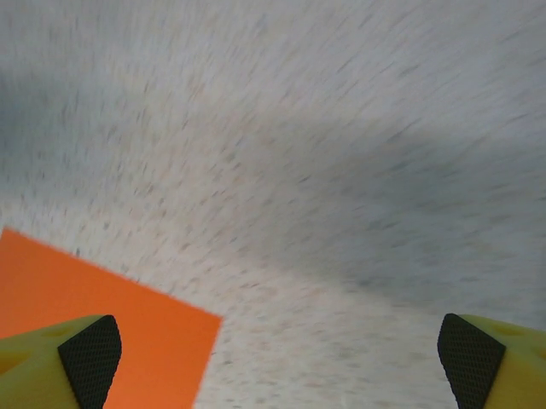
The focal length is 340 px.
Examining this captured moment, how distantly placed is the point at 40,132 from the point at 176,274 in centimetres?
17.3

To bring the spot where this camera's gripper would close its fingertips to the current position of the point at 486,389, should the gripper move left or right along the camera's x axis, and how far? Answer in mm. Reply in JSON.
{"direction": "right", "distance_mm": 46}

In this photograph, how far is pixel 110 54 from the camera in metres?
0.266

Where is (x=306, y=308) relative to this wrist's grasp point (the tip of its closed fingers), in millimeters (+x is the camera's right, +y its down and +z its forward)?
(16, 20, 89)

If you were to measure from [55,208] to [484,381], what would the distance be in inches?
10.62

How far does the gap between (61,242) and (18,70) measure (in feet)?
0.566

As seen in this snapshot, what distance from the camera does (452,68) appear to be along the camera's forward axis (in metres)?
0.193

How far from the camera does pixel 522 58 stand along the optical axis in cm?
18.5

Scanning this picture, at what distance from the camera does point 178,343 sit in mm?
195

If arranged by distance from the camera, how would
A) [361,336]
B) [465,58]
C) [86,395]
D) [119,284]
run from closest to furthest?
1. [86,395]
2. [361,336]
3. [465,58]
4. [119,284]

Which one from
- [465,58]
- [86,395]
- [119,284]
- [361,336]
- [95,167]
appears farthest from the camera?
[95,167]

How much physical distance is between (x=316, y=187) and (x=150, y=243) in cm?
11.2

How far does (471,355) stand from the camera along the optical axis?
78 millimetres

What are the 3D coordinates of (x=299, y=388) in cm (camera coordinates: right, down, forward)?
(1.3, 9.4, 17.3)

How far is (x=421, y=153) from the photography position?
0.612 feet

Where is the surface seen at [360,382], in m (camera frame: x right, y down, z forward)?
(0.043, 0.088, 0.167)

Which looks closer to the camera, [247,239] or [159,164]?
[247,239]

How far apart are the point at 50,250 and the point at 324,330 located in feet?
0.645

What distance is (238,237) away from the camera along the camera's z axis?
0.202 meters

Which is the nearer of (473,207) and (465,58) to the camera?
(473,207)

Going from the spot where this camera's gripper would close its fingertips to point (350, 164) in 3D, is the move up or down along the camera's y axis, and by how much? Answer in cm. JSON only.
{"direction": "up", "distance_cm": 6.0}

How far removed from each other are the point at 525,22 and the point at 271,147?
16.2cm

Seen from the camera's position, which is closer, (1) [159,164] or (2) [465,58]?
(2) [465,58]

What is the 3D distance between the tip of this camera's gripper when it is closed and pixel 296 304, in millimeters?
93

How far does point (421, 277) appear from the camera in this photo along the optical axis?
0.171 metres

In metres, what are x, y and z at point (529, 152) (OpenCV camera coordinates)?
(0.133, -0.029, 0.173)

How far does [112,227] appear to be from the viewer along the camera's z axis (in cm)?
22.6
